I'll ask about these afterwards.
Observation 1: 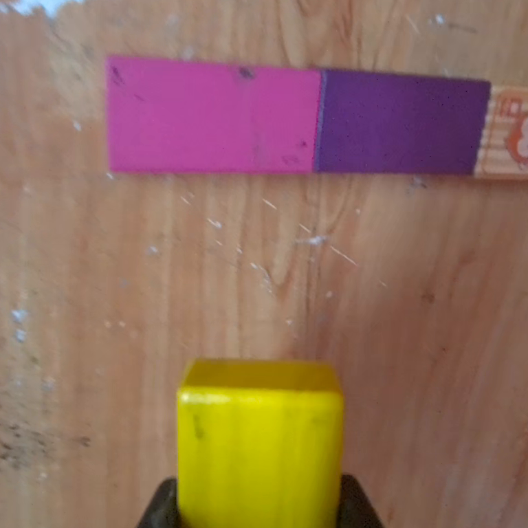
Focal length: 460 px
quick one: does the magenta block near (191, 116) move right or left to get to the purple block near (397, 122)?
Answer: right
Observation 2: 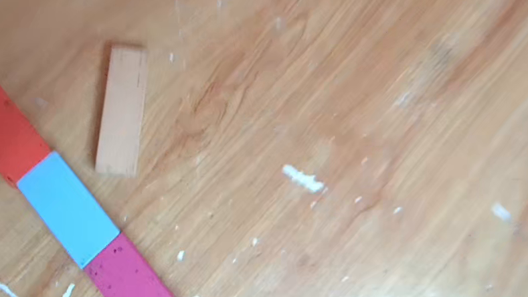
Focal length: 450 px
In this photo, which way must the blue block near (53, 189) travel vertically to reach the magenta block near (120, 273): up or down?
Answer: down
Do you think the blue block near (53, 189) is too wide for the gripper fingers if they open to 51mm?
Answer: No
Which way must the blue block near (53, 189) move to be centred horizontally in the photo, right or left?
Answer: right
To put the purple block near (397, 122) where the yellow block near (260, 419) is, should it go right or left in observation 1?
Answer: left
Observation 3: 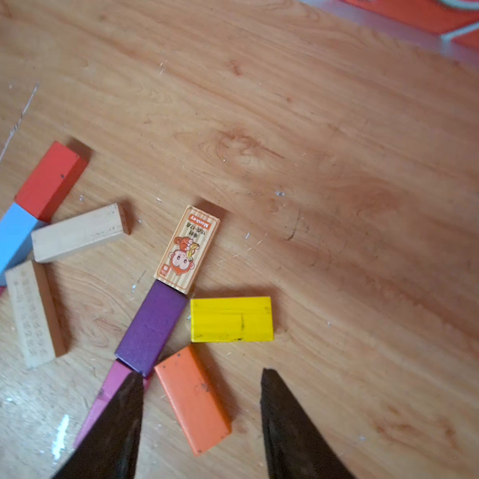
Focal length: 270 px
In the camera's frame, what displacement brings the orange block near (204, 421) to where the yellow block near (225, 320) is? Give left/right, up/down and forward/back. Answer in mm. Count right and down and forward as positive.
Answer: [16, -63, 11]
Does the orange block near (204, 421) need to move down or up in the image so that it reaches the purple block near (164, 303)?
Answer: up
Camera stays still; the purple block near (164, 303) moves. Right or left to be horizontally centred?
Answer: right
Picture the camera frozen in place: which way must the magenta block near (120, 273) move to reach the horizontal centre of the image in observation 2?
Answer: right
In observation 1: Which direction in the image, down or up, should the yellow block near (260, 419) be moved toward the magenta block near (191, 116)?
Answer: up
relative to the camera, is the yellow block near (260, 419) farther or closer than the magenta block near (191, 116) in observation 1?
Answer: closer
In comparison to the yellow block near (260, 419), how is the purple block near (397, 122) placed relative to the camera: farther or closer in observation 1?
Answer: farther
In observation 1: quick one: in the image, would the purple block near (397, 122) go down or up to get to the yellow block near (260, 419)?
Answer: down
